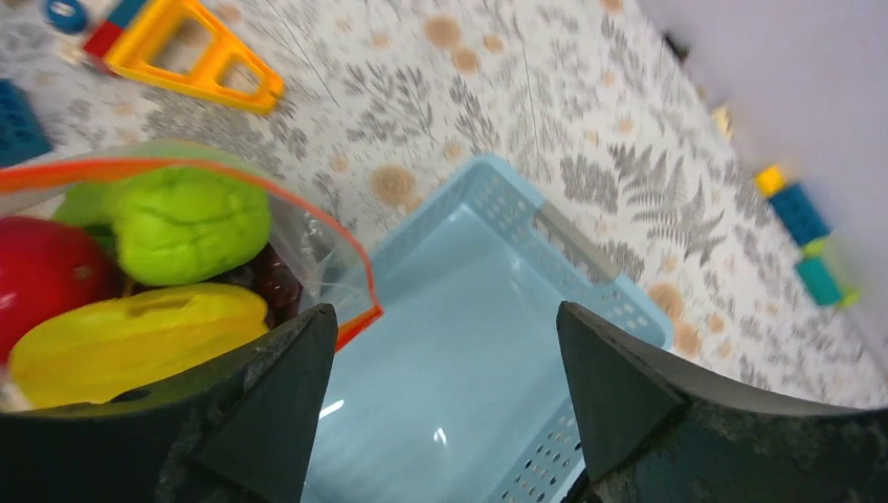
**Question:** Check: the food at pixel (60, 275) lies to the left of the end effector?
**Answer:** Yes

**Question:** In the direction the gripper is pointing, how far off is the food at pixel (60, 275)? Report lengths in cm.
**Answer:** For the fingertips to be even with the food at pixel (60, 275), the arm must advance 3.7 centimeters.

**Question:** From the tips of the fingers, how far is it to the blue basket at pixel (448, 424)? Report lengths in cm.
**Answer:** Measured at the fingertips, my distance to the blue basket is 26.3 centimeters.

